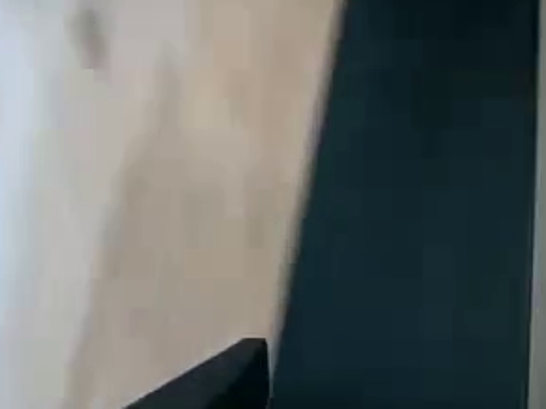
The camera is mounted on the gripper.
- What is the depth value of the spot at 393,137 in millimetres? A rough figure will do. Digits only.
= 161
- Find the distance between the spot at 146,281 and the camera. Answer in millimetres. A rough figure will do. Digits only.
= 155
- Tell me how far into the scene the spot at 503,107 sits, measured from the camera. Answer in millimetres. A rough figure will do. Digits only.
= 159
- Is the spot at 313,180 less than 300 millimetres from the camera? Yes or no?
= Yes
